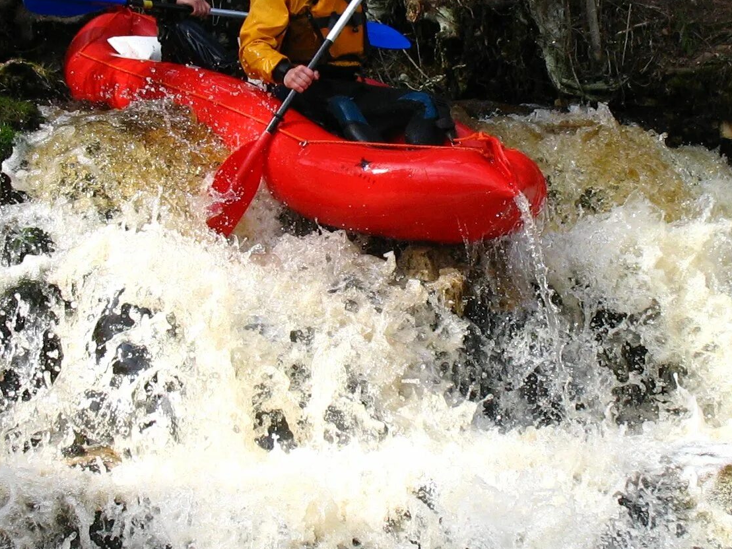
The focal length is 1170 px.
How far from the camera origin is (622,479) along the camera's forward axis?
3.62 meters

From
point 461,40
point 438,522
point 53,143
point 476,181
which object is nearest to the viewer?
point 438,522

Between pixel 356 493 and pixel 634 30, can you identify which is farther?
pixel 634 30

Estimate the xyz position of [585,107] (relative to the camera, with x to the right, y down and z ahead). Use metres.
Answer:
(1.16, -0.88, 6.11)

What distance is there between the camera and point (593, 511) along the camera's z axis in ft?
11.5

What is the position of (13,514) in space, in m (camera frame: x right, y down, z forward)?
(-0.96, 0.65, 3.26)

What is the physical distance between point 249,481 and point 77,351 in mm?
1060

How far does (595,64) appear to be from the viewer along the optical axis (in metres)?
6.17

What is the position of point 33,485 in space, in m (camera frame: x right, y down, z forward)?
(-0.96, 0.61, 3.45)

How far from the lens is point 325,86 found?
16.9 feet

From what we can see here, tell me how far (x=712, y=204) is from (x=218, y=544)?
3.07 m

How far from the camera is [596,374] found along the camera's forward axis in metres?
4.78

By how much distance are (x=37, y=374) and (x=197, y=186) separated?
1.07 metres

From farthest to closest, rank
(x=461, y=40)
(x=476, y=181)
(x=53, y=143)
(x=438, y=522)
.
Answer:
(x=461, y=40), (x=53, y=143), (x=476, y=181), (x=438, y=522)

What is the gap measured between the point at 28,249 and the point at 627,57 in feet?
10.7

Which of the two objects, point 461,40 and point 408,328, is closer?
point 408,328

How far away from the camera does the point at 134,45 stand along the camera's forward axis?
5783 millimetres

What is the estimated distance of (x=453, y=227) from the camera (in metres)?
4.49

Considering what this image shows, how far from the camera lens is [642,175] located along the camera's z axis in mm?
5528

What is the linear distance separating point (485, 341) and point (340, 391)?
0.78 metres

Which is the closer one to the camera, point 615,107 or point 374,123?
point 374,123

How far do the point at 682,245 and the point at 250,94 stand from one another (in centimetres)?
200

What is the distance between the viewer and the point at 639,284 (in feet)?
16.2
